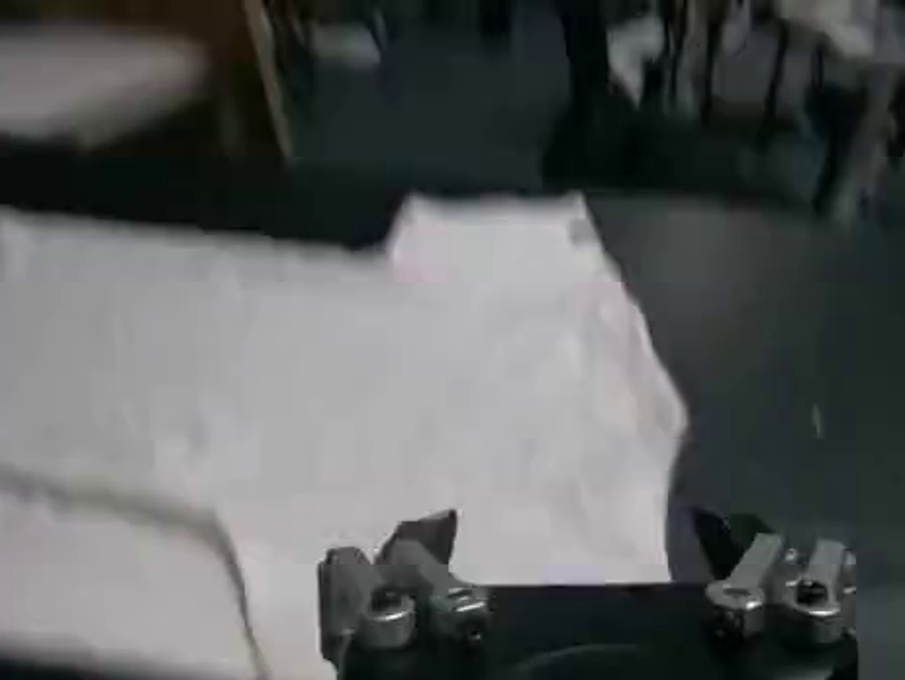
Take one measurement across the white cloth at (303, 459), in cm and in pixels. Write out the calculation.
Physical size ≈ 38.9 cm
Edge pixels: (9, 466), (675, 451)
Apparent size = √((675 - 9)² + (466 - 451)²) = 666 px
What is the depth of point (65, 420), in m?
0.391
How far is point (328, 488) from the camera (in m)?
0.358
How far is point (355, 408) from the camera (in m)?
0.412
